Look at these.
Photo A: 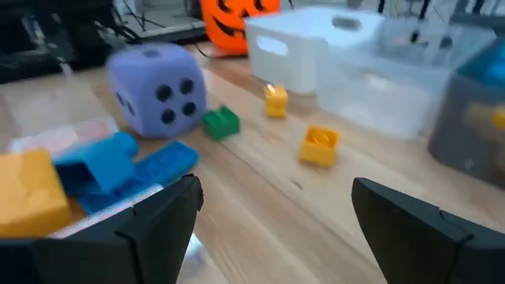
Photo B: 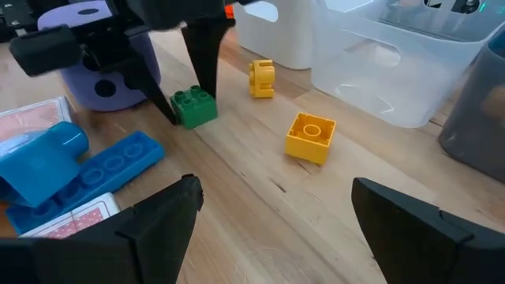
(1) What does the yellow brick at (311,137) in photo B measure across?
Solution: 3.2 cm
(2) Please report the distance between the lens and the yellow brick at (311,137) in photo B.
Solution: 19.3 cm
